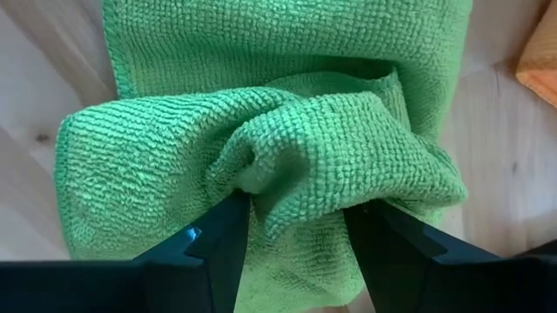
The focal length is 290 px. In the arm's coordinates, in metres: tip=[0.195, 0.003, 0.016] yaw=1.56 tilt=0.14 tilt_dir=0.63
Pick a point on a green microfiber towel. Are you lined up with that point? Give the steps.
Green microfiber towel: at (261, 148)
Where the gripper would land: (304, 203)
Gap right in the image ≈ -0.016 m
Gap up in the image ≈ 0.031 m
Image right, in the arm's axes = (cos(yaw), sin(yaw)) = (cos(1.56), sin(1.56)) = (0.011, 1.000)
Image up, in the arm's axes = (-sin(yaw), cos(yaw)) = (-1.000, 0.011)
Move = gap right × image right + gap up × image up = -0.016 × (0.011, 1.000) + 0.031 × (-1.000, 0.011) = (-0.031, -0.016) m
Target = tip + move = (0.195, 0.003) + (-0.031, -0.016) = (0.164, -0.013) m
Length of the move = √((-0.031)² + (-0.016)²) = 0.035 m
Lined up (within 0.02 m)? 0.035 ≥ 0.02, so no
